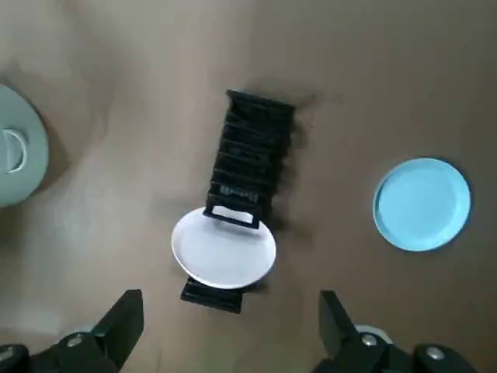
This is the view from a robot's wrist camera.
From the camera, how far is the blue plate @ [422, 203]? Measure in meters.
0.596 m
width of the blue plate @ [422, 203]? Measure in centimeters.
18.6 cm
